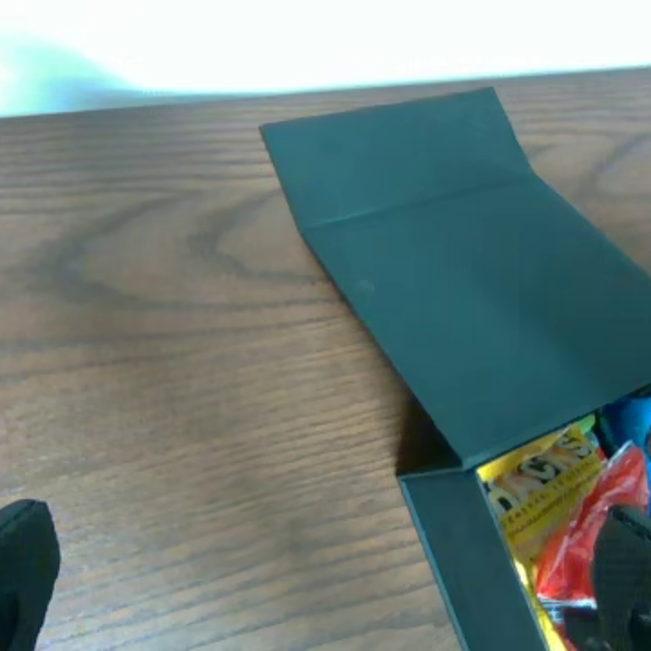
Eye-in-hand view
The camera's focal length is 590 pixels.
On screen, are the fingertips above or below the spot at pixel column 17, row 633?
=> Above
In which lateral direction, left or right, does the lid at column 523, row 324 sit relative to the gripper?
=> Right
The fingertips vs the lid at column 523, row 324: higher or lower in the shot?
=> Lower
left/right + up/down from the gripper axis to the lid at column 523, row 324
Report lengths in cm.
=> Right by 11.8 centimeters, down by 7.7 centimeters
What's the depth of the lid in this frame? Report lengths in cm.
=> About 34.1 centimeters
